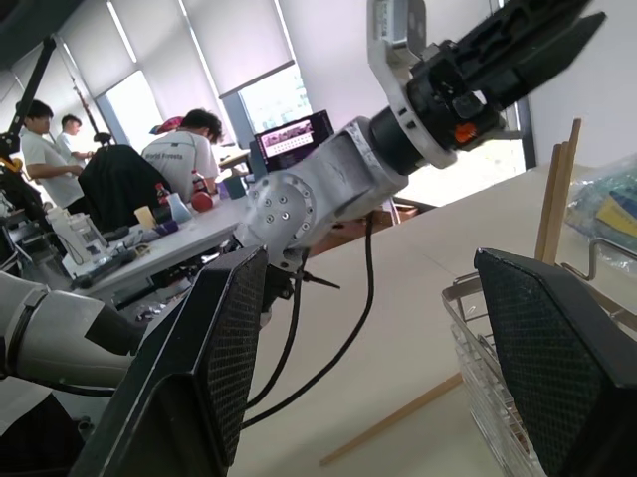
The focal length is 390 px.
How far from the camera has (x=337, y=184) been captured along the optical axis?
27.0 centimetres

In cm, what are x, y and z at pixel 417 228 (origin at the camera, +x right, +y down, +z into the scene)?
(19.9, -1.9, 75.3)

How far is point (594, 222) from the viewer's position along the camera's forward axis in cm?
51.4

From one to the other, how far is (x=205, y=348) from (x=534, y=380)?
2.39 inches

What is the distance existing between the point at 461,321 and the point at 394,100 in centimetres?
14.6

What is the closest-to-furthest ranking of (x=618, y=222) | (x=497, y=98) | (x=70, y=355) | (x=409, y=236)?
(x=497, y=98)
(x=70, y=355)
(x=618, y=222)
(x=409, y=236)

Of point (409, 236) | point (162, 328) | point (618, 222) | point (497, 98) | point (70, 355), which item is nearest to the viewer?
point (162, 328)

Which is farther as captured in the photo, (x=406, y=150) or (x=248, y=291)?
(x=406, y=150)

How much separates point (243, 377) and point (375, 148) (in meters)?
0.21

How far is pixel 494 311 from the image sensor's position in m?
0.09

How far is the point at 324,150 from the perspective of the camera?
0.27 metres

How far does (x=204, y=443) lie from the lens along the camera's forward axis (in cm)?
6.4

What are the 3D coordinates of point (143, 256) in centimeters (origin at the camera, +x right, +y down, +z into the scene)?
(-53.7, 5.9, 123.7)

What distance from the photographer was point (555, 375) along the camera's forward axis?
6.7 cm

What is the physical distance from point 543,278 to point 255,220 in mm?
233

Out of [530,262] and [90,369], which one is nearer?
[530,262]

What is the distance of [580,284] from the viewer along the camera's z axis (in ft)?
0.23

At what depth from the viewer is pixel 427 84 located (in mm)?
221

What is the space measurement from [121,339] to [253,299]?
11.15 inches

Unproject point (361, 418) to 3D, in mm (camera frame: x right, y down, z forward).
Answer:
(47, 176, 380)

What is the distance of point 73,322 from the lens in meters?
0.31

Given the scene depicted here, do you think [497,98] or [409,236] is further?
[409,236]

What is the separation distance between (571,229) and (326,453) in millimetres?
467
